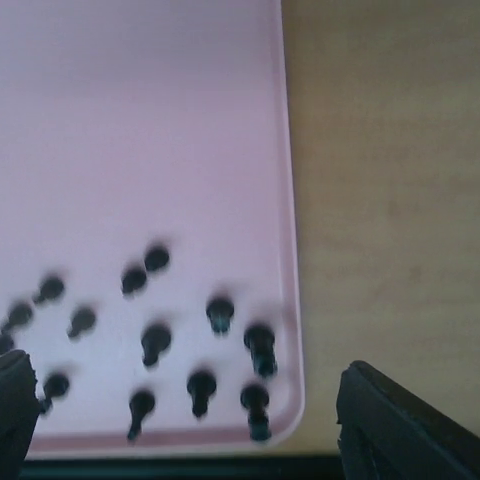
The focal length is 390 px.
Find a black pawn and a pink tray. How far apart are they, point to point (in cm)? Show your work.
Black pawn: pixel (253, 399), depth ≈ 24.9 cm
Pink tray: pixel (78, 132), depth ≈ 23.0 cm
Difference in the image plane ≈ 19.6 cm
Depth difference = 24.9 − 23.0 = 1.9 cm
Total distance = √(difference in the image plane² + depth difference²) = √(19.6² + 1.9²) = 19.7 cm
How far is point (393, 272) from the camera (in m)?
0.237
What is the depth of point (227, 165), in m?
0.228
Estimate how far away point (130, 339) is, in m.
0.255
